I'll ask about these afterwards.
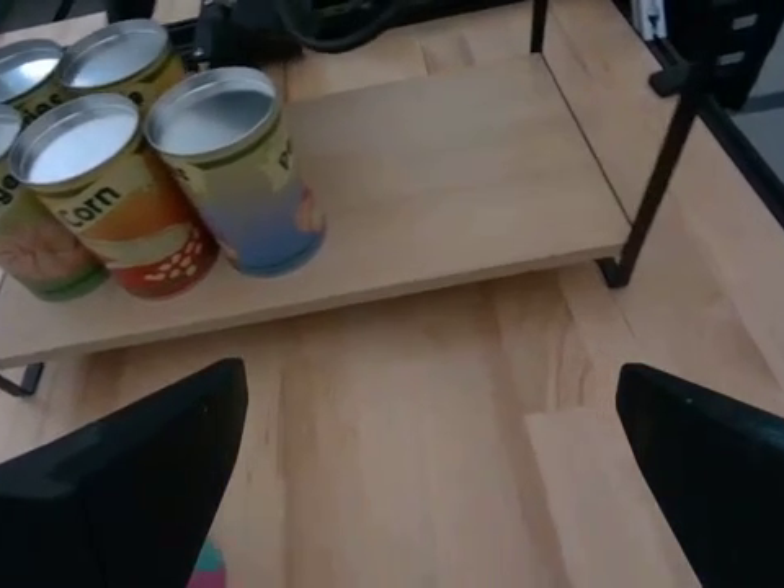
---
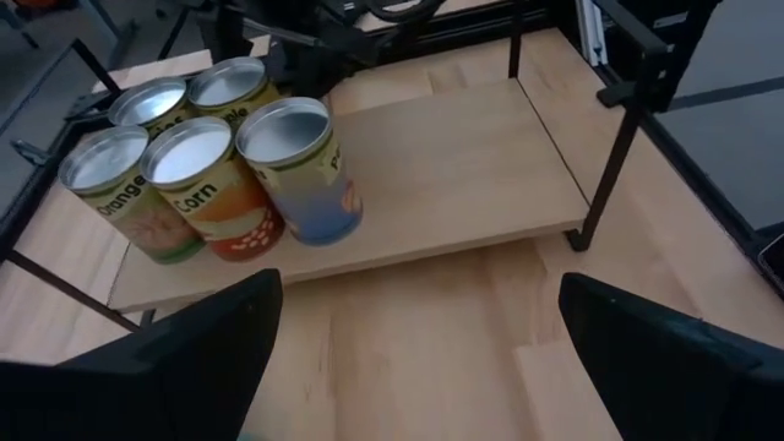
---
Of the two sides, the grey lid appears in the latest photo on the left.
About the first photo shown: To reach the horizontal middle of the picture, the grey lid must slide right.
